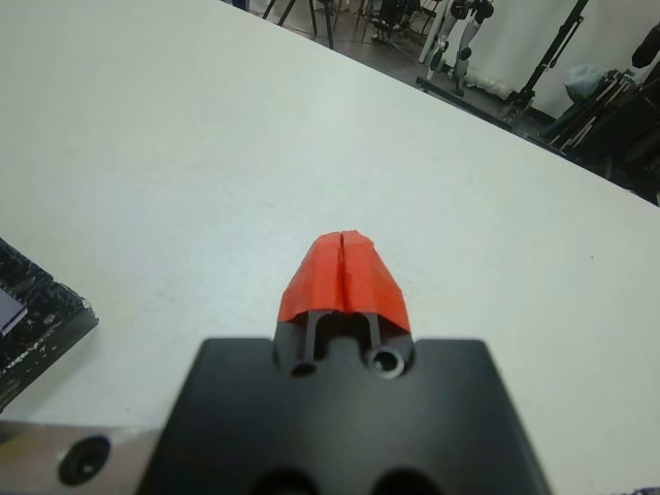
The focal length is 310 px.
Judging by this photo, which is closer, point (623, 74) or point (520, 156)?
point (520, 156)

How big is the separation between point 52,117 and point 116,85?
0.078 m

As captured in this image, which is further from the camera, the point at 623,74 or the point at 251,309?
the point at 623,74

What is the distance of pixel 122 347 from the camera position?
0.489ft

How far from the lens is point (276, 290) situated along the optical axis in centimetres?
19.2

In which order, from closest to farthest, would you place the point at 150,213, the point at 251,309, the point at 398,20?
the point at 251,309
the point at 150,213
the point at 398,20

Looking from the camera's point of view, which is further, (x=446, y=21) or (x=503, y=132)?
(x=446, y=21)

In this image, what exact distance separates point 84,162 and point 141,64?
0.187 m

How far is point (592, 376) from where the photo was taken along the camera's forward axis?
0.209 metres

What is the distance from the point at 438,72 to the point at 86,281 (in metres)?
3.489

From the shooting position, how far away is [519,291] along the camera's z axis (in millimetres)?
246

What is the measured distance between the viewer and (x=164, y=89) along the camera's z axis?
1.019 ft

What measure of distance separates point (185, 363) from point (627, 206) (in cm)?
55.0

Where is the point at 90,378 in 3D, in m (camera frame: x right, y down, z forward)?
(-0.113, 0.051, 0.137)

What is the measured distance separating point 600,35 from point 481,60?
35.74 inches

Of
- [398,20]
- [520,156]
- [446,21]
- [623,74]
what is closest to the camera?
[520,156]

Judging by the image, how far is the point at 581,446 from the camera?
0.174 meters

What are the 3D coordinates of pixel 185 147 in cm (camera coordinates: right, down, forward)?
(-13.0, -10.0, 25.8)

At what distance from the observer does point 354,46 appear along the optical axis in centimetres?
296.6

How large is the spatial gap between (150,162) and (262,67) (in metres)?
0.252

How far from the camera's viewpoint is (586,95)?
2355 mm

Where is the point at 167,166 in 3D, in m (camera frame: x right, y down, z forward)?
(-0.134, -0.078, 0.239)

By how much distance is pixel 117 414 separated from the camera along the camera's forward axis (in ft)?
0.431
